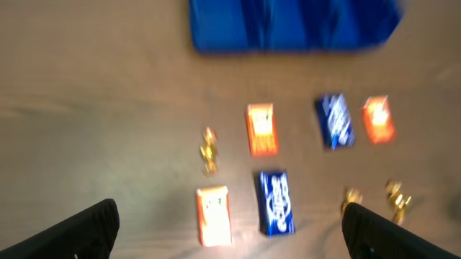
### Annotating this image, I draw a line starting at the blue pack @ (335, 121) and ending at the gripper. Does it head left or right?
left

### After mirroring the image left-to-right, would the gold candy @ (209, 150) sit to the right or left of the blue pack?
right

